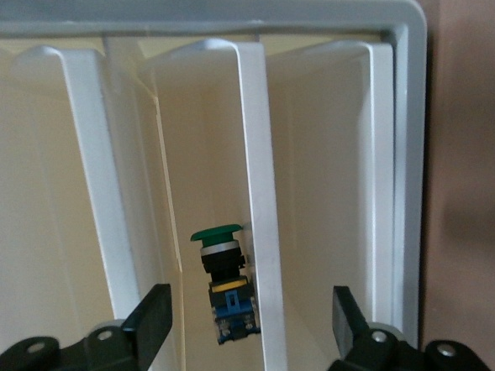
To line up with the button at (223, 282), the gripper must shift left.
Along the gripper's pointing direction, the button at (223, 282) lies ahead of the fingertips by 65 mm.
